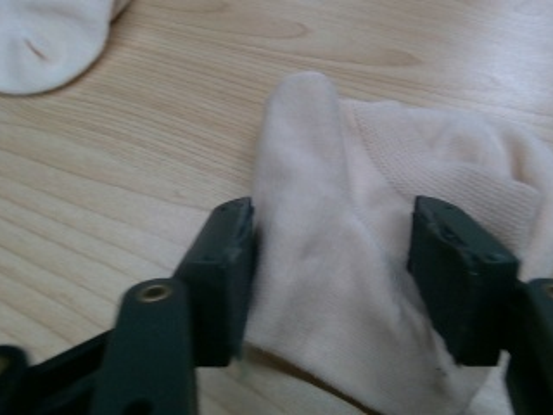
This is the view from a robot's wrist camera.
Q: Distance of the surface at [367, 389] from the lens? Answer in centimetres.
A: 7.9 cm
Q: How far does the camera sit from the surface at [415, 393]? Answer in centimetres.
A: 7.8 cm
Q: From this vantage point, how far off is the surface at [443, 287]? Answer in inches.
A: 2.9 in
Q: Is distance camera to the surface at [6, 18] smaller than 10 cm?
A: Nope
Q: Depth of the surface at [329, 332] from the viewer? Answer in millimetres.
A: 85 mm
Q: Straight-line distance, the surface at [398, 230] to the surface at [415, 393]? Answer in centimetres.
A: 3.8 cm
